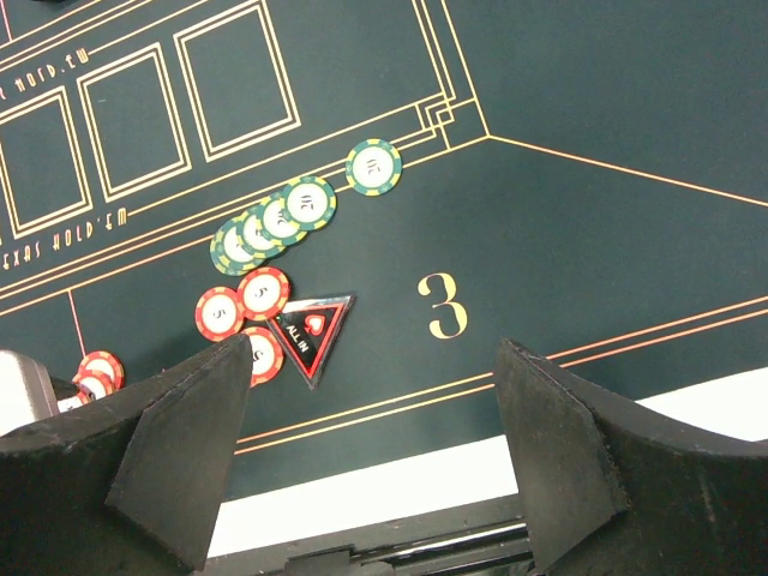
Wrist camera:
Query: Which direction on screen, down or up, brings the red chip at pixel <265, 288> to the green chip at pixel <375, 162>?
Result: Up
Query: Is the green chip at pixel <375, 162> less than 29 millimeters in width? (Y/N)
Result: N
Query: The red chip at pixel <265, 288> wider than 25 millimeters? (Y/N)
Result: Y
Query: Without touching the camera, which way should the red chip at pixel <265, 288> be moved sideways so that it's centred horizontally in the frame?
Result: Right
